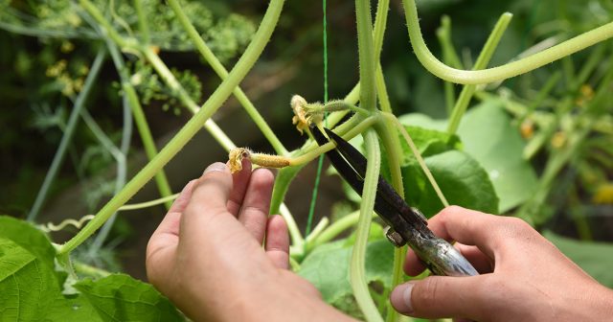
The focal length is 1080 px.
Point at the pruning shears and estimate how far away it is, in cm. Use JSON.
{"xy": [395, 211], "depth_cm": 69.6}
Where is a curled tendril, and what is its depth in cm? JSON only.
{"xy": [66, 223], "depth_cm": 87.7}
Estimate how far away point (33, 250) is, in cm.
72.1
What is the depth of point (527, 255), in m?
0.681
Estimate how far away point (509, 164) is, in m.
1.027
